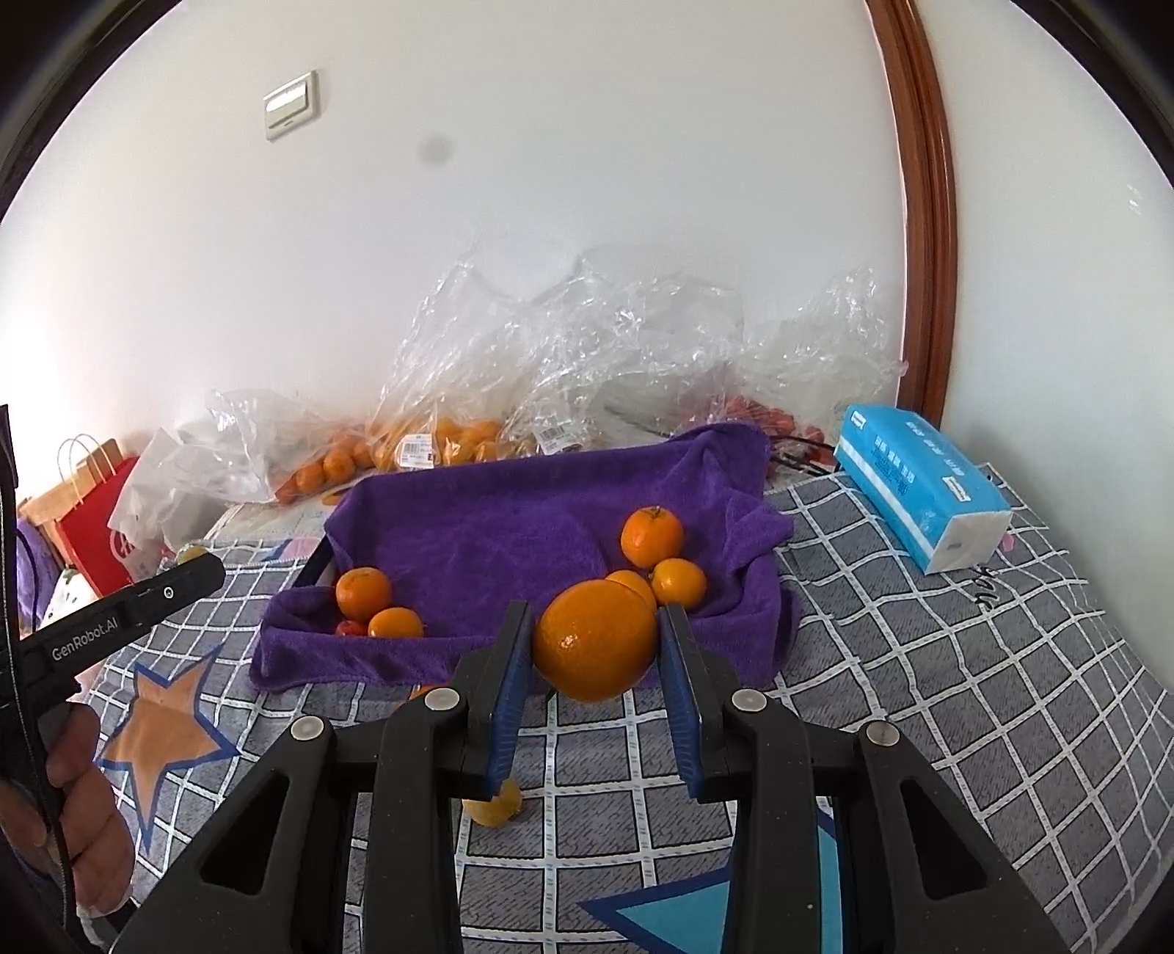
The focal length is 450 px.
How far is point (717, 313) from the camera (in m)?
0.329
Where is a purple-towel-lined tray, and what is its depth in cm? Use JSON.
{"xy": [462, 541], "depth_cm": 35.5}
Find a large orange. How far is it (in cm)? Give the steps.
Location: (596, 630)
Endpoints: (551, 684), (639, 596)
Size in the image = sqrt((639 - 551)**2 + (684 - 596)**2) = 124 px
True size ~ 3.1 cm
Distance from the camera = focal length * true size / size in the image = 450 * 3.1 / 124 = 11.2 cm
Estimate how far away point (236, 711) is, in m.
0.213
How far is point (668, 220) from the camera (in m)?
0.433
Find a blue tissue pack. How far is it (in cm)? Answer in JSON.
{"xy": [939, 505], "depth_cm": 23.6}
